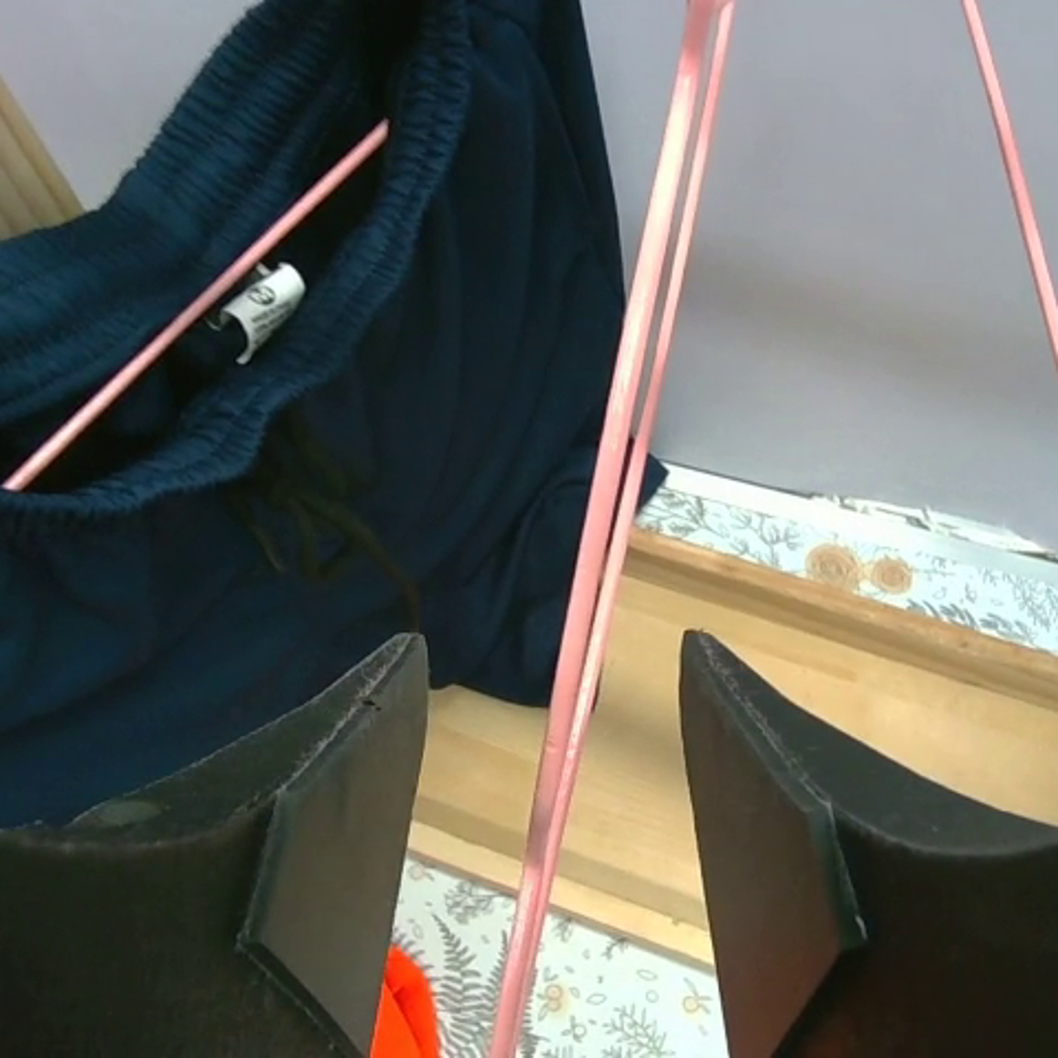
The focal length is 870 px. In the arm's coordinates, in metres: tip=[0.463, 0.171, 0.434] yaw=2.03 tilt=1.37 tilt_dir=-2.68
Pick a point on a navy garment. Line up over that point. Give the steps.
Navy garment: at (71, 638)
Where the gripper would land: (569, 896)
Offset right in the image ≈ -0.156 m
Offset up in the image ≈ 0.048 m
Image right, in the arm's axes = (cos(yaw), sin(yaw)) = (cos(2.03), sin(2.03)) = (-0.443, 0.896)
Image up, in the arm's axes = (-sin(yaw), cos(yaw)) = (-0.896, -0.443)
Move = offset right × image right + offset up × image up = -0.156 × (-0.443, 0.896) + 0.048 × (-0.896, -0.443) = (0.026, -0.161) m
Goal = tip + move = (0.463, 0.171) + (0.026, -0.161) = (0.489, 0.010) m
Length of the move = √(0.026² + (-0.161)²) = 0.163 m
Already lined up (within 0.02 m)? 0.163 ≥ 0.02, so no
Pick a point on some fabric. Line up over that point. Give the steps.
Fabric: at (406, 1019)
Where the gripper would land: (569, 896)
Offset right in the image ≈ -0.091 m
Offset up in the image ≈ -0.062 m
Image right, in the arm's axes = (cos(yaw), sin(yaw)) = (cos(2.03), sin(2.03)) = (-0.443, 0.896)
Image up, in the arm's axes = (-sin(yaw), cos(yaw)) = (-0.896, -0.443)
Move = offset right × image right + offset up × image up = -0.091 × (-0.443, 0.896) + (-0.062) × (-0.896, -0.443) = (0.096, -0.054) m
Goal = tip + move = (0.463, 0.171) + (0.096, -0.054) = (0.559, 0.117) m
Length of the move = √(0.096² + (-0.054)²) = 0.110 m
Already lined up (within 0.02 m)? 0.110 ≥ 0.02, so no
